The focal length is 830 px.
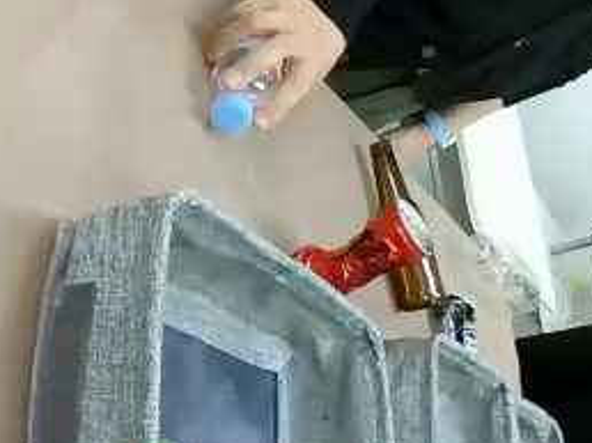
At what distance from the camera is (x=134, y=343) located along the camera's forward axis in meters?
0.378

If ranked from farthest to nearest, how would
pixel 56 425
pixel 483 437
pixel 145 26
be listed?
pixel 483 437 → pixel 145 26 → pixel 56 425

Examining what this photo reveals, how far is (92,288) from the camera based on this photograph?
411mm

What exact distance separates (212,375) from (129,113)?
0.186m

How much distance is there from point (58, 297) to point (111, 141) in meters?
0.145

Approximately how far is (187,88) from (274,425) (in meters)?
0.265

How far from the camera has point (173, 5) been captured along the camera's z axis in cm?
65.0

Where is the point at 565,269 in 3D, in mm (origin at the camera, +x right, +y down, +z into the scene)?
(833, 147, 2477)

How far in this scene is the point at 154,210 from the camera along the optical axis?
40.7 cm

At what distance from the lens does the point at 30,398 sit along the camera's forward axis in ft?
1.348

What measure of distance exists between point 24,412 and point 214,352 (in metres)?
0.175

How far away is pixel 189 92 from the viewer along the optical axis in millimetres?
639

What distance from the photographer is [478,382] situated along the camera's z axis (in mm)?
871

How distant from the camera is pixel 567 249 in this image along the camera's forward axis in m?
2.499

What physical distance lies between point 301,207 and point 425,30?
0.956ft

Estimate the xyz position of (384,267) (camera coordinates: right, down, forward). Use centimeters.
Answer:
(7.2, 3.7, 66.9)

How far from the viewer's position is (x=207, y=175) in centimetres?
63.0

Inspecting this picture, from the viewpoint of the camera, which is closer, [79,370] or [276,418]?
[79,370]

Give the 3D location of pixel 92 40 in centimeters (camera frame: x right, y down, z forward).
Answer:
(-13.6, -12.2, 54.1)

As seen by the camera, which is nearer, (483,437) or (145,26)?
(145,26)

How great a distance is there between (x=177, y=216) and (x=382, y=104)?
2.044 feet

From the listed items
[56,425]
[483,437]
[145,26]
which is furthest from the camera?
[483,437]
